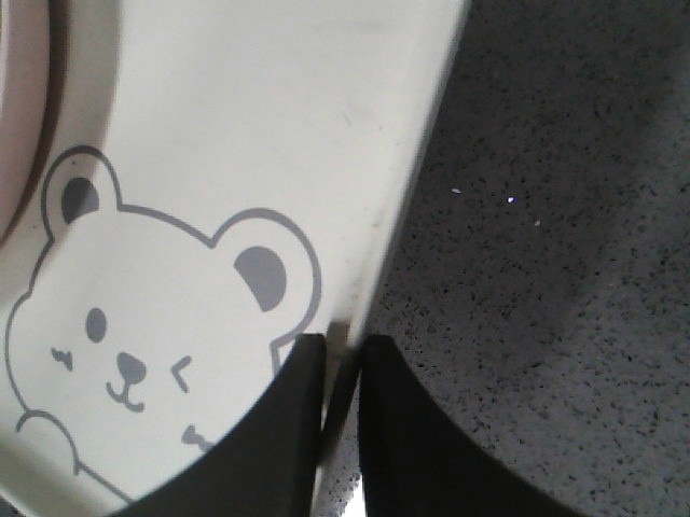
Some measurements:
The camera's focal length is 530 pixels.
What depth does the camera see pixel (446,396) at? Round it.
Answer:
Depth: 24cm.
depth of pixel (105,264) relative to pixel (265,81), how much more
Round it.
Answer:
It's 2cm deeper.
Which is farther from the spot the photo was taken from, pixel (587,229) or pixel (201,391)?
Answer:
Looks like pixel (587,229).
